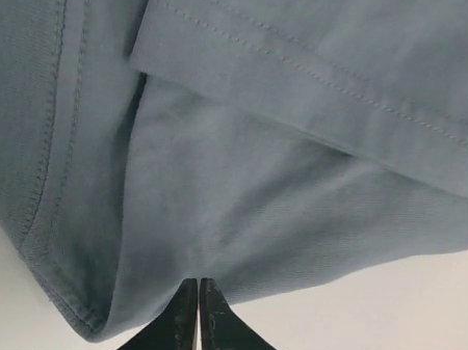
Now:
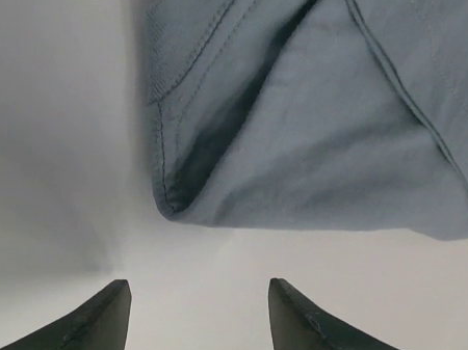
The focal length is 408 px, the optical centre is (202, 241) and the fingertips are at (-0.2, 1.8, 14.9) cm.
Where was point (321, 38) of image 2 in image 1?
[165, 128]
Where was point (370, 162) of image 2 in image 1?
[298, 214]
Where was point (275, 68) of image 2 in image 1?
[126, 175]
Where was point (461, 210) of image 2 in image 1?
out of view
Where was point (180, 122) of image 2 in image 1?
[49, 257]
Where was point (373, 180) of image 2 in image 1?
[309, 231]
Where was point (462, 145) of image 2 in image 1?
[419, 160]
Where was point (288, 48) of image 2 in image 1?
[131, 155]
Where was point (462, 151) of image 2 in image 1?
[423, 165]
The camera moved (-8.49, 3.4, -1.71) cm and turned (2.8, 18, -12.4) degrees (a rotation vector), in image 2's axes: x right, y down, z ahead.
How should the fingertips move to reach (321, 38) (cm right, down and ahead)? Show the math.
Match in image 1: (165, 128)
Lens distortion: small
Without the rotation = (165, 128) rotated by (-2.8, -18, 12.4) degrees = (55, 122)
Parallax in x = 55 - 321 = -266 px
Pixels from centre = 55 - 202 = -147 px
Depth = (focal length · move right - pixels from centre · move ahead) / parallax = (408 · (-8.49) - (-147) · (-1.71)) / (-266) = (-3463.92 - 251.37) / (-266) = -3715.29 / (-266) = 14.0 cm
Right of the camera = (x - centre x) · depth / focal length = (321 - 202) · 14.0 / 408 = 4.1 cm
Down from the camera = (y - centre y) · depth / focal length = (38 - 241) · 14.0 / 408 = -7.0 cm
From the fingertips = (right, down, depth) - fingertips = (4.1, -7.0, 14.0) - (-0.2, 1.8, 14.9) = (4.3, -8.8, -0.9) cm
Between the fingers? no
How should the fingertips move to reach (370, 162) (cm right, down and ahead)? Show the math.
Match in image 1: (298, 214)
Lens distortion: small
Without the rotation = (298, 214) rotated by (-2.8, -18, 12.4) degrees = (170, 241)
Parallax in x = 170 - 370 = -200 px
Pixels from centre = 170 - 202 = -32 px
Depth = (focal length · move right - pixels from centre · move ahead) / parallax = (408 · (-8.49) - (-32) · (-1.71)) / (-200) = (-3463.92 - 54.72) / (-200) = -3518.64 / (-200) = 17.6 cm
Right of the camera = (x - centre x) · depth / focal length = (370 - 202) · 17.6 / 408 = 7.2 cm
Down from the camera = (y - centre y) · depth / focal length = (162 - 241) · 17.6 / 408 = -3.4 cm
From the fingertips = (right, down, depth) - fingertips = (7.2, -3.4, 17.6) - (-0.2, 1.8, 14.9) = (7.4, -5.2, 2.7) cm
Between the fingers? no
